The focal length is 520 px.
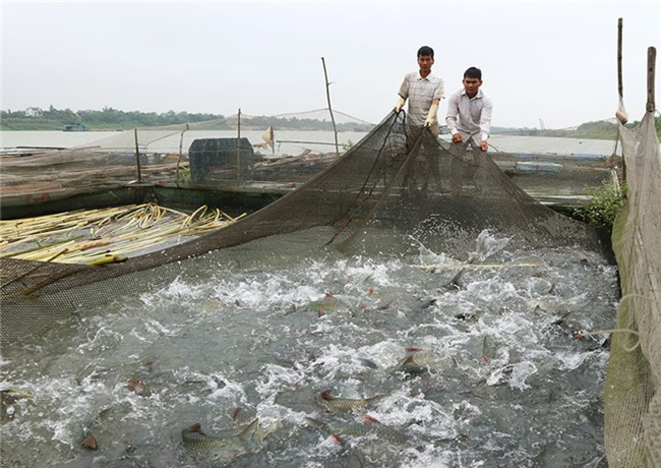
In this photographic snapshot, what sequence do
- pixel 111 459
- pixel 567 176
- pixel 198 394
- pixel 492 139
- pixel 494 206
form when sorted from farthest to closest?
1. pixel 492 139
2. pixel 567 176
3. pixel 494 206
4. pixel 198 394
5. pixel 111 459

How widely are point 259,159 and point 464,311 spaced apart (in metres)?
5.24

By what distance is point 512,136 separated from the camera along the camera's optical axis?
29.1ft

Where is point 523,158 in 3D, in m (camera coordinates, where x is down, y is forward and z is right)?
(-1.22, 8.38, 3.09)

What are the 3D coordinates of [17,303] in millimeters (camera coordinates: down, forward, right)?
(454, 3406, -2040)

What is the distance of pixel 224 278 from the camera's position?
185 inches

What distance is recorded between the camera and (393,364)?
11.0ft

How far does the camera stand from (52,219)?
7180 millimetres

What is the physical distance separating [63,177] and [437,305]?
6.61 metres

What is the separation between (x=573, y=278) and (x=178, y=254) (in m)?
3.59

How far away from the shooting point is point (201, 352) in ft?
11.7

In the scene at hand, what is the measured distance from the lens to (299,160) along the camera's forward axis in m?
8.45

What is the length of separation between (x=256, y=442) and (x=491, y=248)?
11.4ft

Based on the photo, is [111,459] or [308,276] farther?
[308,276]

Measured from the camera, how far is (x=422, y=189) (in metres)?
5.44

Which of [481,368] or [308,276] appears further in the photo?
[308,276]

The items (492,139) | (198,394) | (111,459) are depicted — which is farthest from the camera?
(492,139)

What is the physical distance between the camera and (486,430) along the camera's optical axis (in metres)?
2.73

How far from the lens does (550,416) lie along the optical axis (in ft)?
9.33

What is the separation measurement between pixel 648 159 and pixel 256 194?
5383mm

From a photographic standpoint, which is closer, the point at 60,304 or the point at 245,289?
the point at 60,304

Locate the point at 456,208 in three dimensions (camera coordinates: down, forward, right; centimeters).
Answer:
(-27, 543, 131)

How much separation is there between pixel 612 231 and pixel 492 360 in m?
2.53
